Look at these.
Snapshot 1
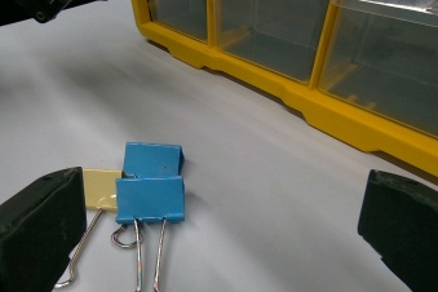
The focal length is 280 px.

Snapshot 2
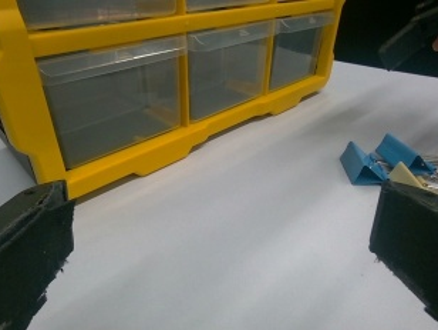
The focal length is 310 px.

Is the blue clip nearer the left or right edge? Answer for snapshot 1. left
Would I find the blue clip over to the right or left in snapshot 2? right
